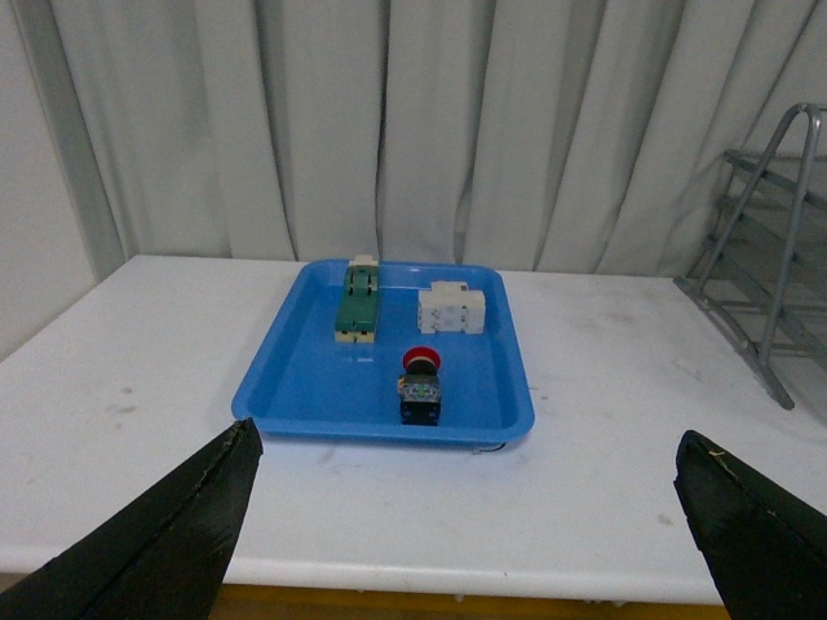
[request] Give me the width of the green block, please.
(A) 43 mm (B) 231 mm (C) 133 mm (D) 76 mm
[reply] (A)
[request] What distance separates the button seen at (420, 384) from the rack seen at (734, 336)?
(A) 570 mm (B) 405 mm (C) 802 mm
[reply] (B)
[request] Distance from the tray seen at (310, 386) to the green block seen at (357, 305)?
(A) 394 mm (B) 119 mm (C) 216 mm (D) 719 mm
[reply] (B)
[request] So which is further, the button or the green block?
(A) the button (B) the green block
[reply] (B)
